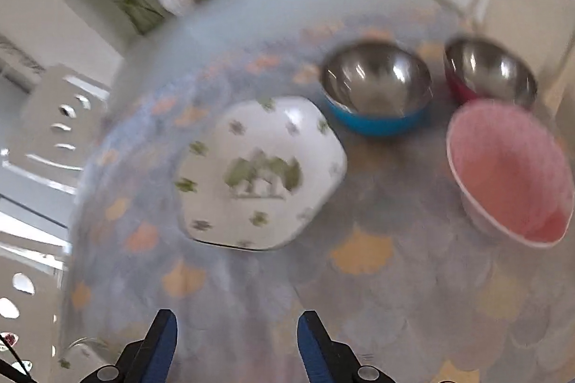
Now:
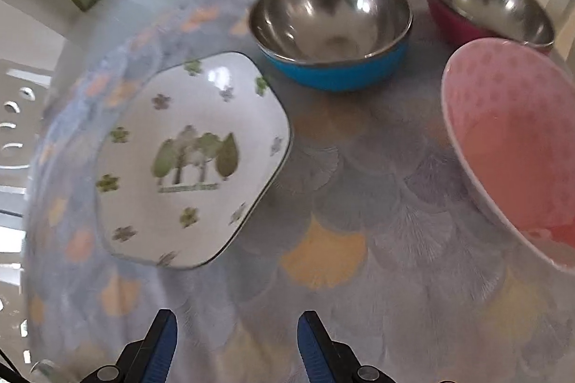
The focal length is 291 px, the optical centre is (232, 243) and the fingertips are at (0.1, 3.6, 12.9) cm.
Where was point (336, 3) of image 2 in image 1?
[381, 72]
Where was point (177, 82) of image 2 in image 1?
[252, 113]
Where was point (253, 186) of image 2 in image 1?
[314, 199]
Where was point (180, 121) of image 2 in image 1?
[252, 144]
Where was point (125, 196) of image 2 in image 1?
[202, 197]
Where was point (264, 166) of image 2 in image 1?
[324, 185]
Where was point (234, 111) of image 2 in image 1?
[298, 142]
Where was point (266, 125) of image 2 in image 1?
[325, 155]
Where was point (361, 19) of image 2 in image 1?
[397, 86]
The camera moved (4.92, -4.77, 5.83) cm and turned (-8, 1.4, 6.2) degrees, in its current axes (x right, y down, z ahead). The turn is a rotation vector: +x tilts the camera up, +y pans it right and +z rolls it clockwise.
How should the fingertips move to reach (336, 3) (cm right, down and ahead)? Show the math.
In image 1: (381, 72)
Lens distortion: too large to triangulate
Estimated depth ≈ 15.6 cm
Right of the camera ≈ 8.0 cm
Down from the camera ≈ -18.6 cm
Offset = (right, down, depth) - fingertips = (8.0, -18.6, 15.6) - (0.1, 3.6, 12.9) = (7.9, -22.2, 2.7) cm
If I closed now, would that point be between the fingertips? no
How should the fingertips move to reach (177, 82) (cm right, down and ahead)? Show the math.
In image 1: (252, 113)
Lens distortion: too large to triangulate
Estimated depth ≈ 24.1 cm
Right of the camera ≈ -5.2 cm
Down from the camera ≈ -15.3 cm
Offset = (right, down, depth) - fingertips = (-5.2, -15.3, 24.1) - (0.1, 3.6, 12.9) = (-5.3, -18.9, 11.2) cm
If I closed now, would that point be between the fingertips? no
